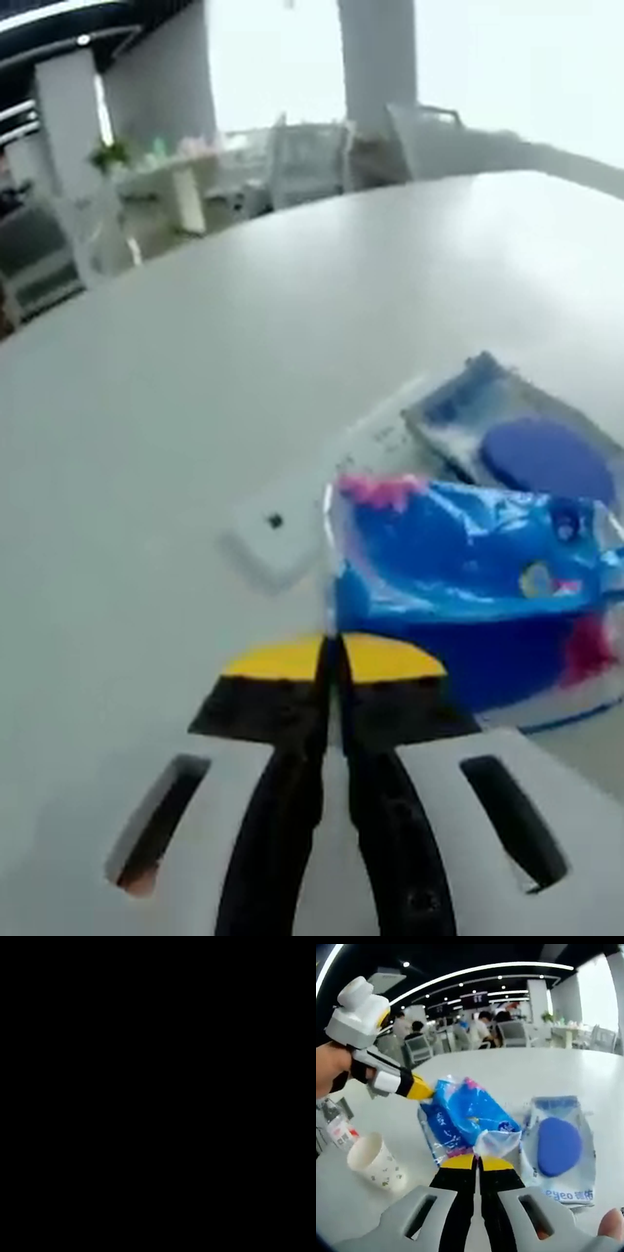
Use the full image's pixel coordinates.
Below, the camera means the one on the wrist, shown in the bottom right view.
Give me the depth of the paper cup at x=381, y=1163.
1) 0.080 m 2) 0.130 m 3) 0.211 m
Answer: 2
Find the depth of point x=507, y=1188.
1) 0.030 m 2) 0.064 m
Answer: 2
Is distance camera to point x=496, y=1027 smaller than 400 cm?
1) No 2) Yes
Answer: 2
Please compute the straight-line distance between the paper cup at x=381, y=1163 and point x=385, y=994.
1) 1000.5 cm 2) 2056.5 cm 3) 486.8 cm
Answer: 3
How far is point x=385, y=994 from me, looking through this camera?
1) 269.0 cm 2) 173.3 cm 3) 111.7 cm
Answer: 1
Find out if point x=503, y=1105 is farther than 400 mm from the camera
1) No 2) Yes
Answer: 1
